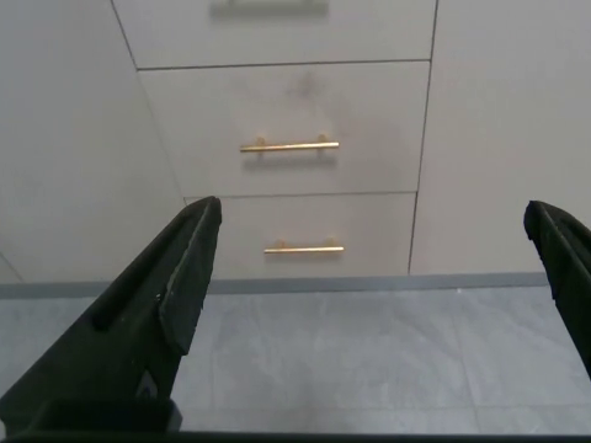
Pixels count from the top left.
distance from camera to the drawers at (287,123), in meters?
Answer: Somewhere near 0.547 m.
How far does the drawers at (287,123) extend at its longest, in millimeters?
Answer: around 356 mm
